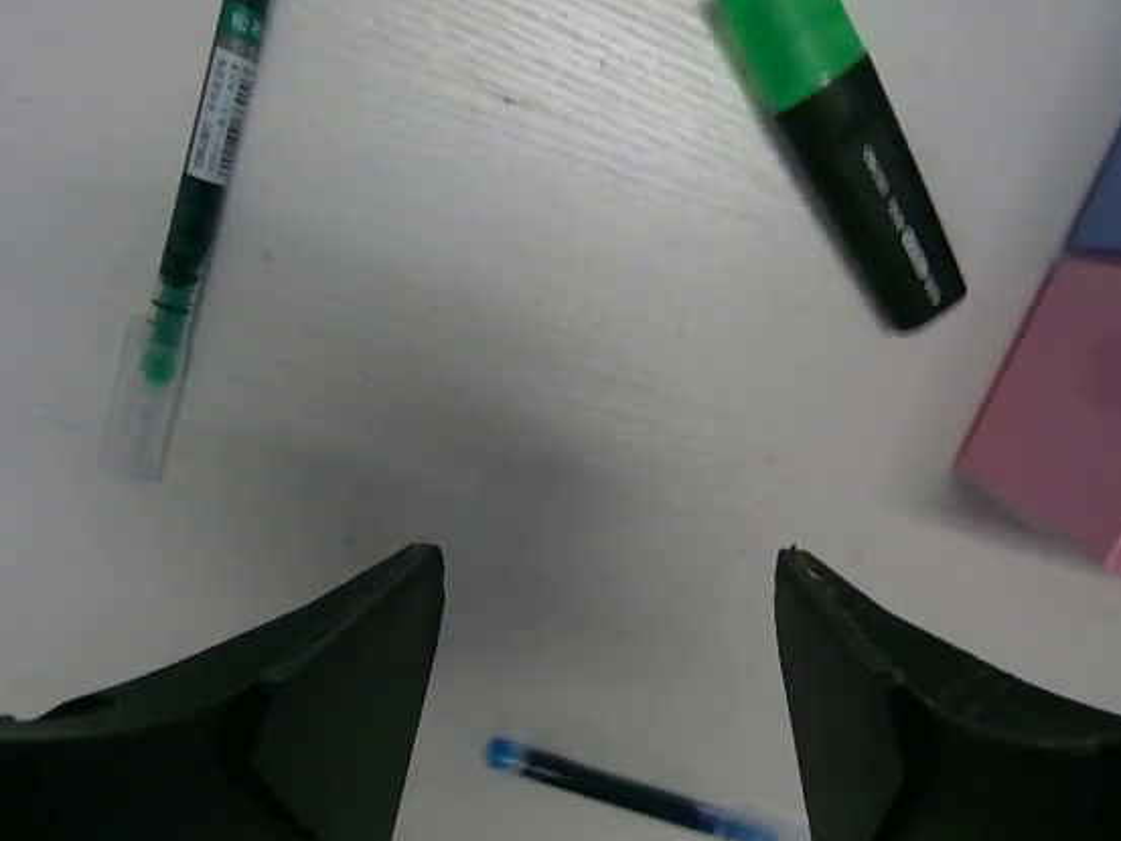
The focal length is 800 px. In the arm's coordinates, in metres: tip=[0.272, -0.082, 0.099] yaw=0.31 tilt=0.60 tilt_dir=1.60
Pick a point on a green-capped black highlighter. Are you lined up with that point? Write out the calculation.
Green-capped black highlighter: at (803, 53)
Spot straight below the gripper: (560, 441)
Offset right in the picture ~ 0.060 m
Offset up in the picture ~ 0.101 m
Picture right, in the arm's axes = (cos(yaw), sin(yaw)) = (cos(0.31), sin(0.31)) = (0.952, 0.305)
Picture up, in the arm's axes = (-sin(yaw), cos(yaw)) = (-0.305, 0.952)
Move = offset right * picture right + offset up * picture up = 0.060 * (0.952, 0.305) + 0.101 * (-0.305, 0.952) = (0.026, 0.114) m
Target = tip + move = (0.272, -0.082) + (0.026, 0.114) = (0.298, 0.032) m
Distance to move = sqrt(0.026**2 + 0.114**2) = 0.117 m
Lined up (within 0.02 m)? 0.117 >= 0.02, so no
